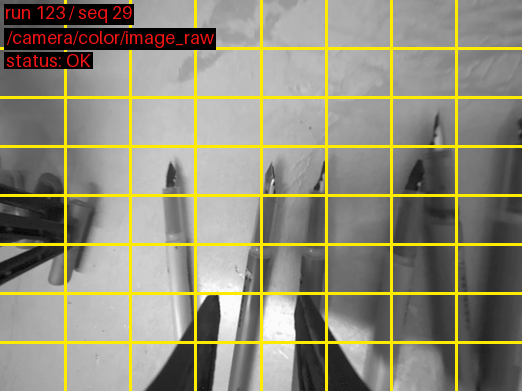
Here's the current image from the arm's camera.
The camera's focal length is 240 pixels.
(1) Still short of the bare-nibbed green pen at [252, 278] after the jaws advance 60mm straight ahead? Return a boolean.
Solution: false
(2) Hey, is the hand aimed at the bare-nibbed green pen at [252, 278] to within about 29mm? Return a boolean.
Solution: true
